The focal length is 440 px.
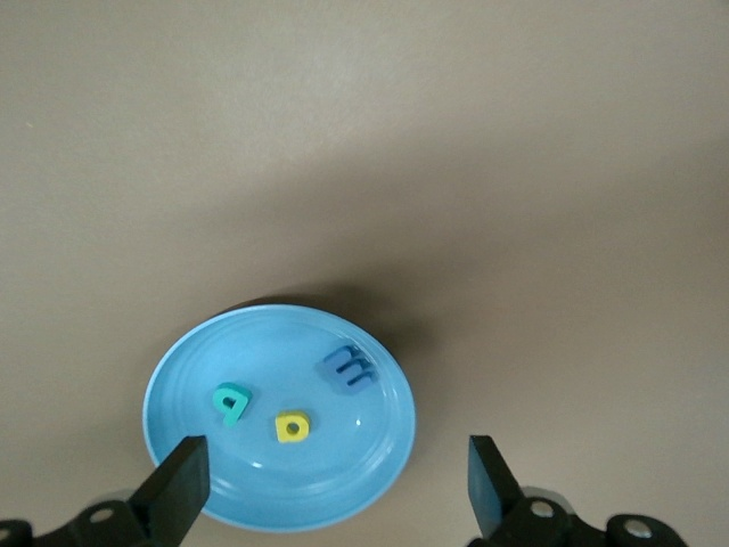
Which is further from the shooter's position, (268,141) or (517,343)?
(517,343)

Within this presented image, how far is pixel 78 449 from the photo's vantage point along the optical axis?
0.346m

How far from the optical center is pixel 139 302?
0.315 metres

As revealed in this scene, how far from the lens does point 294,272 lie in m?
0.317

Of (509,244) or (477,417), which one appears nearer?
(509,244)

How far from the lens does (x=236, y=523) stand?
347 millimetres

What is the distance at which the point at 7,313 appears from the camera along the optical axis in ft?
1.015

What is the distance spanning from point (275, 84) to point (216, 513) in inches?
12.61

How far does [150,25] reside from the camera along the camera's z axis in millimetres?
264

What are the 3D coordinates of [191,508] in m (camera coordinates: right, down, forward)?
(-0.054, 0.071, 0.135)

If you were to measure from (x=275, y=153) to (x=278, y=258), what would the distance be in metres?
0.072

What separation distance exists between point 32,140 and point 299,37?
18.1 cm

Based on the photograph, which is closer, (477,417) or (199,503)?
(199,503)

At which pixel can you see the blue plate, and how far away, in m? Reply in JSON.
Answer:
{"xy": [376, 446], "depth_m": 0.350}

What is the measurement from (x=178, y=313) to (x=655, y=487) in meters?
0.448

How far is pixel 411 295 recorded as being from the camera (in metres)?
0.330

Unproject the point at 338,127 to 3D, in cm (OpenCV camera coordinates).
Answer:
(-1.9, -10.0, 29.1)

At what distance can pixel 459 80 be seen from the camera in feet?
0.945
